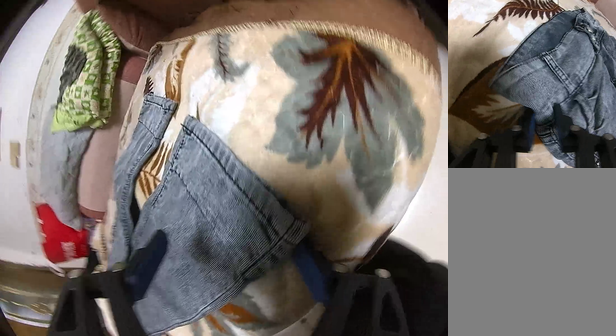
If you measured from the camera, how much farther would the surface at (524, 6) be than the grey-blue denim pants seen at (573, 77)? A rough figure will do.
25 mm

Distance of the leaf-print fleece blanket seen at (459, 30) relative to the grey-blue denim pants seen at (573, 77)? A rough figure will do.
184 mm

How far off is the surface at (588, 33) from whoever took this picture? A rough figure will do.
181 mm

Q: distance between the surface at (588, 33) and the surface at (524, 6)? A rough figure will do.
135 mm

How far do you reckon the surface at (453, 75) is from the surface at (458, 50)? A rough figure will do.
36 mm

